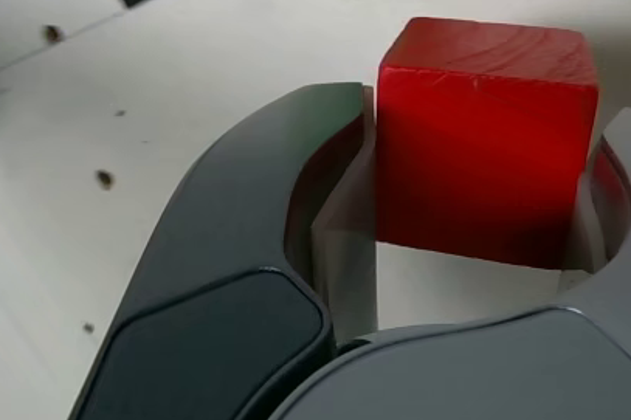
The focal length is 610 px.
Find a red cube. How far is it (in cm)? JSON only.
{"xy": [487, 104], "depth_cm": 10.1}
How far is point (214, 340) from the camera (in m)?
0.069
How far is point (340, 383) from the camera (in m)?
0.061
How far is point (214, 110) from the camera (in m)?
0.245
